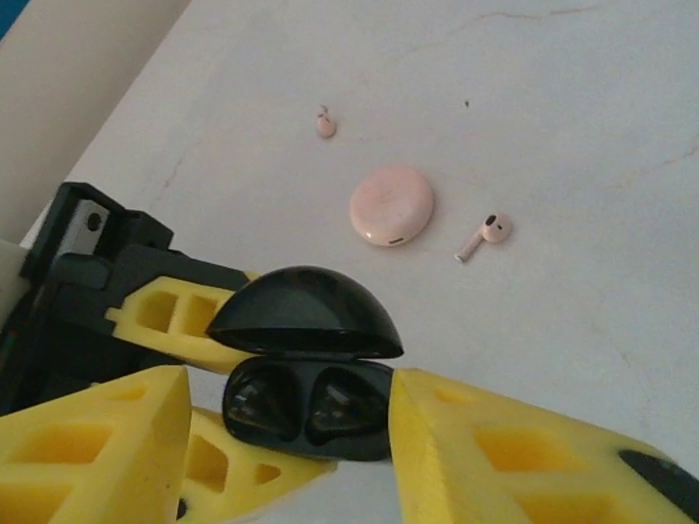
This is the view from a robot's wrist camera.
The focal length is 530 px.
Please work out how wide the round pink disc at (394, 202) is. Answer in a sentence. In reality, the round pink disc at (394, 202) is 0.048 m wide.
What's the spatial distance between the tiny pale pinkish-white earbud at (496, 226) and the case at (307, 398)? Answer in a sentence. The segment joining the tiny pale pinkish-white earbud at (496, 226) and the case at (307, 398) has a length of 0.177 m.
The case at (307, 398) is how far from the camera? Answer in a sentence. Measured from the camera, the case at (307, 398) is 0.114 m away.
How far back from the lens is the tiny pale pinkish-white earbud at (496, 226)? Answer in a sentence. The camera sees the tiny pale pinkish-white earbud at (496, 226) at a depth of 0.257 m.
